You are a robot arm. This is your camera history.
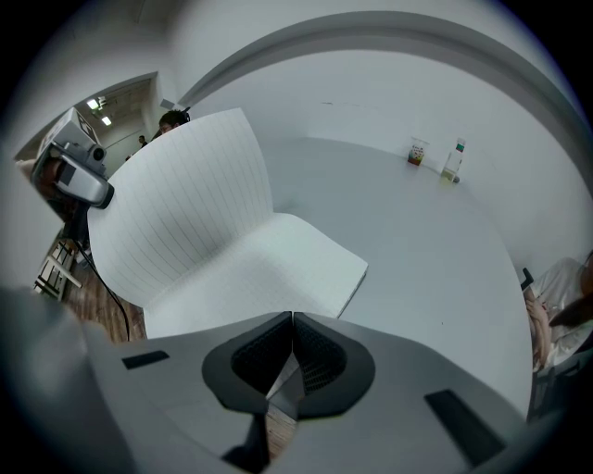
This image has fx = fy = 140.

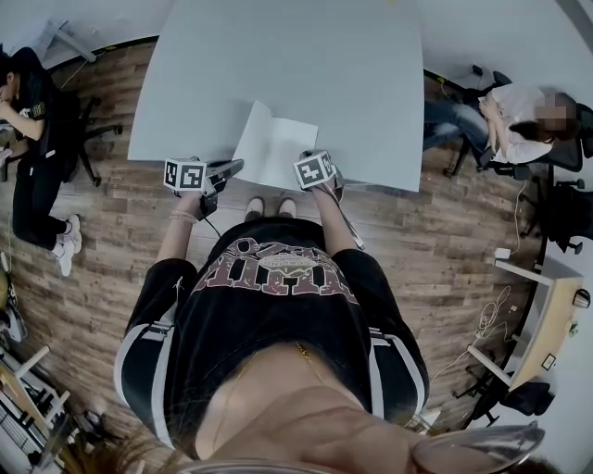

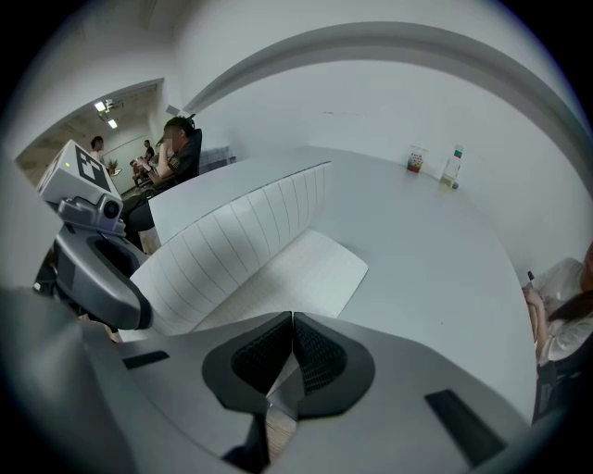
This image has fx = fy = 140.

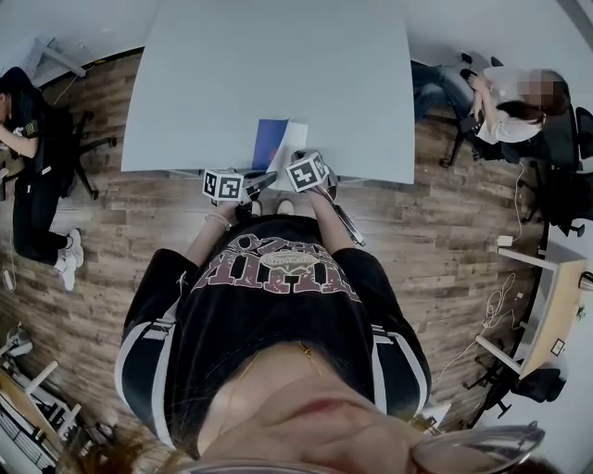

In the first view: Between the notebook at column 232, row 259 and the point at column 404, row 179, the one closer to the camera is the notebook at column 232, row 259.
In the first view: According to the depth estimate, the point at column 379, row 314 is 4.0 inches from the camera.
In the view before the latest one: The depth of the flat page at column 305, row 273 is 5.4 inches.
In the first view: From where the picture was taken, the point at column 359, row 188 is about 10.0 inches away.
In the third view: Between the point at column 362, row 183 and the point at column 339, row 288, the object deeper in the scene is the point at column 362, row 183.
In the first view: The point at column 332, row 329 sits 2.9 inches from the camera.
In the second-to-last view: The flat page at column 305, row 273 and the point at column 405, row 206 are 10.3 inches apart.
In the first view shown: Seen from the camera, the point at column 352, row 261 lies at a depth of 5.5 inches.
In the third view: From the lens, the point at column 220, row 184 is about 13.7 inches away.
